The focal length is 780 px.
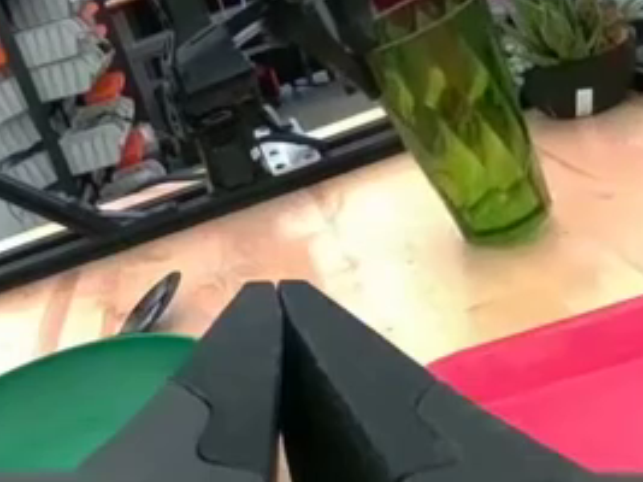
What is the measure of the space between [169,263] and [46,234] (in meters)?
0.204

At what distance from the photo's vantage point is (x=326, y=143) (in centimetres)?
77.9

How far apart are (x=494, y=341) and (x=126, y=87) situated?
2896 millimetres

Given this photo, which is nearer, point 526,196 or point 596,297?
point 596,297

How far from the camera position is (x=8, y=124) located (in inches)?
105.05

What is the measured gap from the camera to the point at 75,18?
259.2 cm

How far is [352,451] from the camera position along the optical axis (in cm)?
7.1

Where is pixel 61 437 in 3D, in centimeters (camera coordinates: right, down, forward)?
(-15.9, 11.9, 46.3)

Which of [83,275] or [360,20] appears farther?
[83,275]

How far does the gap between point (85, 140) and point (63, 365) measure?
2.496 m

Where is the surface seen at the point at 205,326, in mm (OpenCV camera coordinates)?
(-86, 61, 564)

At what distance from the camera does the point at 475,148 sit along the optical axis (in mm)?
516

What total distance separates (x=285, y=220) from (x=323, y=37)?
25.3cm

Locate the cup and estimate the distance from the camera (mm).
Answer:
(468, 114), 505 mm

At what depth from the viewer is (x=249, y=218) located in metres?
0.737

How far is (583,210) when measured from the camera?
559 millimetres

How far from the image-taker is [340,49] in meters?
0.482
